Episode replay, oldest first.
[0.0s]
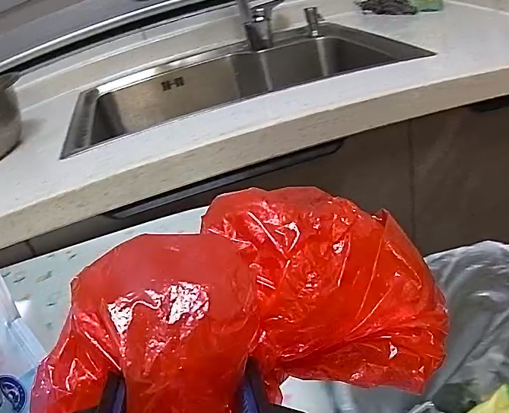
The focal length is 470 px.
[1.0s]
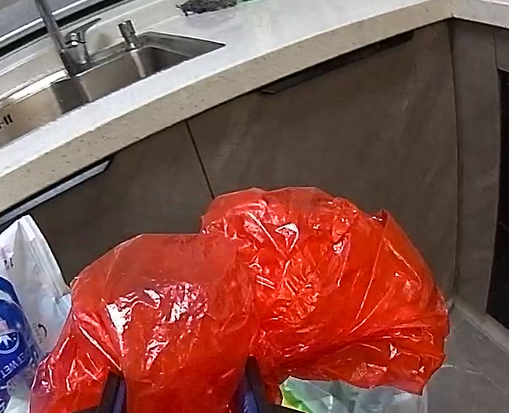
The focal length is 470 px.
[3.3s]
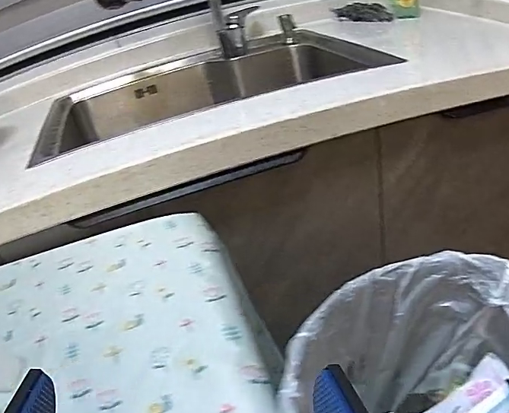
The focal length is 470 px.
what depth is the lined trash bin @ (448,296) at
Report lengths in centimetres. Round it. 38 centimetres.
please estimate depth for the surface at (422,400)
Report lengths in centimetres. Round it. 44 centimetres.
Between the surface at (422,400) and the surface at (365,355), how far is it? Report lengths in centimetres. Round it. 10 centimetres.
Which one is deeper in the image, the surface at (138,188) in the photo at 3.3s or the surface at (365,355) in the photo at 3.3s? The surface at (138,188) in the photo at 3.3s.
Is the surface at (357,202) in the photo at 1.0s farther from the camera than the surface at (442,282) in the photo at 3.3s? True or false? True.
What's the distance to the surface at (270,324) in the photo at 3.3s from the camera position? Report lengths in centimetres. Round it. 69 centimetres.
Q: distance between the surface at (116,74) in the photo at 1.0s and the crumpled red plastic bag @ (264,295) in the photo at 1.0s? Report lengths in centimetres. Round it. 91 centimetres.
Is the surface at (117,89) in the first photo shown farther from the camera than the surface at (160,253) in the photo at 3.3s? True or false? True.
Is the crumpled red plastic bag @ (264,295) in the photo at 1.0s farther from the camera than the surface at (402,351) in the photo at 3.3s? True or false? False.
